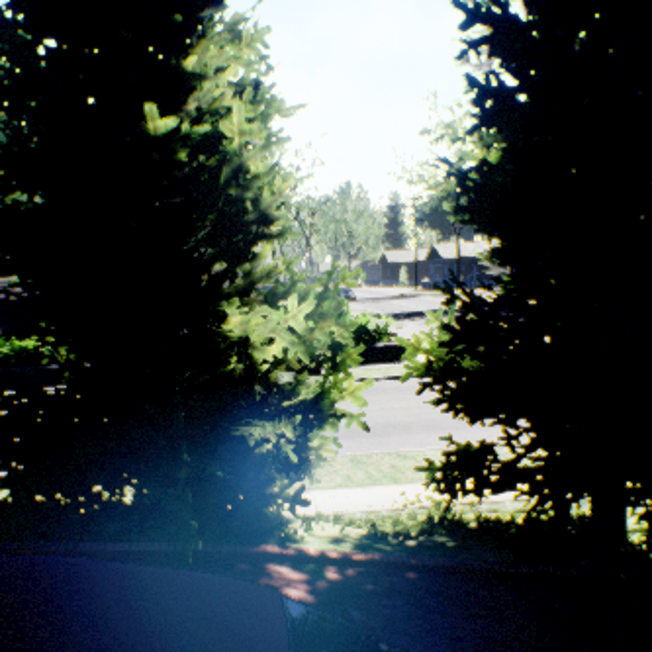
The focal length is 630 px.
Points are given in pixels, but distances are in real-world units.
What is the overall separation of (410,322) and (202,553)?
38234mm

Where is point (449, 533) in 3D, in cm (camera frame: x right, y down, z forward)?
(164, 280, 827)

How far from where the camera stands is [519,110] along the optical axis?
7.43 metres

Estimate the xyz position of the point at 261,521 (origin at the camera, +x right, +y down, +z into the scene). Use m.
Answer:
(-0.67, 2.01, 6.25)

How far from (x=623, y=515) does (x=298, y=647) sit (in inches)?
282

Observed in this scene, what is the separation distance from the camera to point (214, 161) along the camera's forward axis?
20.6 feet

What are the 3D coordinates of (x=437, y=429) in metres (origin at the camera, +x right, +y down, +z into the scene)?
(2.62, 2.50, 14.85)

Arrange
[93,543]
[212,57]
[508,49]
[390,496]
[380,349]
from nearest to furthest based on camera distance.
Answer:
[93,543] → [212,57] → [508,49] → [390,496] → [380,349]

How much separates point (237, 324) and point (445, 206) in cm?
365

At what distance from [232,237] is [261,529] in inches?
132

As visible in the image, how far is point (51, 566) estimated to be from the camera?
8.88 feet

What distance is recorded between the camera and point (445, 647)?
522 cm

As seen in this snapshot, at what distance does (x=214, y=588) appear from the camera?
272 cm

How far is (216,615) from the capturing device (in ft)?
8.13

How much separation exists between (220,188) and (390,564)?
4300 mm

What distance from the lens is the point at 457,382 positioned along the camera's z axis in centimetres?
874

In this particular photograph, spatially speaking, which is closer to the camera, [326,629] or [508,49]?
[326,629]

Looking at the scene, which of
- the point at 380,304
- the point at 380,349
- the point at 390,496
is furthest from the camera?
the point at 380,304

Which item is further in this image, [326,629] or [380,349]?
[380,349]

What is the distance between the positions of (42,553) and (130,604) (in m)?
4.32

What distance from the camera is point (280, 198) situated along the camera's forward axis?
21.7 ft

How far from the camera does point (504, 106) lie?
23.3 feet

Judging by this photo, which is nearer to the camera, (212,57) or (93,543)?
(93,543)
